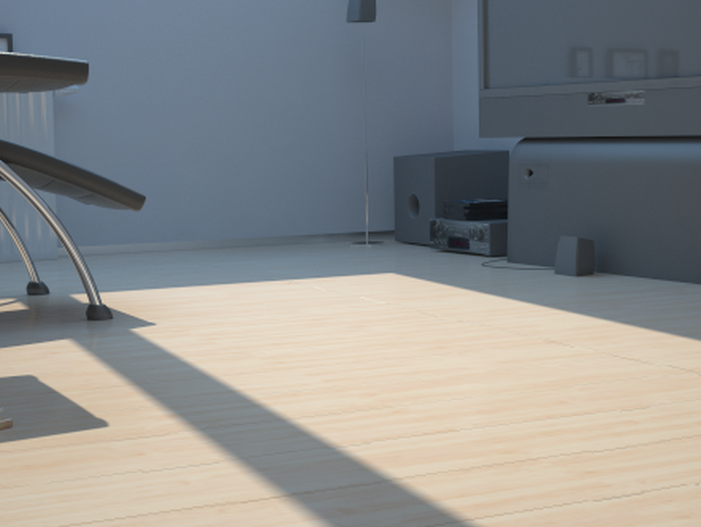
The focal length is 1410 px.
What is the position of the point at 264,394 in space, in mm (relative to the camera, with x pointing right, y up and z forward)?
(-173, -262, 2840)

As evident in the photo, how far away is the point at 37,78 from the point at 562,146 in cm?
268

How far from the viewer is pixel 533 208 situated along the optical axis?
5411mm

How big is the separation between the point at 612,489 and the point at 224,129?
470cm

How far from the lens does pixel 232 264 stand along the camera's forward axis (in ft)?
18.8

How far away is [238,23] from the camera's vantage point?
6525mm

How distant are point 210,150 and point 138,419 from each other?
399cm

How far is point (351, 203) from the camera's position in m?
6.84

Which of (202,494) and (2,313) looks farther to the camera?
(2,313)

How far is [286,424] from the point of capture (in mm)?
2540

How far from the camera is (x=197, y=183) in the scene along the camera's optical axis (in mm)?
6498

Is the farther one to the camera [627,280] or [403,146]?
[403,146]

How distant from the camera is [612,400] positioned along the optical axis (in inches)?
106

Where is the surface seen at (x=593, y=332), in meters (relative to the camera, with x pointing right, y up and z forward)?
(0.62, -0.18, 3.60)

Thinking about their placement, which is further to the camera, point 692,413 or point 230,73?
point 230,73

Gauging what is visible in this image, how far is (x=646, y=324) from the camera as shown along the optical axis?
3.72m

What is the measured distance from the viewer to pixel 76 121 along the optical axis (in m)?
6.24

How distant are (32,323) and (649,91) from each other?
2.25m

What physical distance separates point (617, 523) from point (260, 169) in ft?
16.1

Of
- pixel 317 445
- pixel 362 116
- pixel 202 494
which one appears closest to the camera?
pixel 202 494

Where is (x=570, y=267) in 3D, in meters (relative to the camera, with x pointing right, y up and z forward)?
(0.78, -0.01, 5.00)

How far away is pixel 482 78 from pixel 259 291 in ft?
5.08

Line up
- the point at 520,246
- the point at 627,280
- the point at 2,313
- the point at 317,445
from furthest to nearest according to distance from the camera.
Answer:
1. the point at 520,246
2. the point at 627,280
3. the point at 2,313
4. the point at 317,445
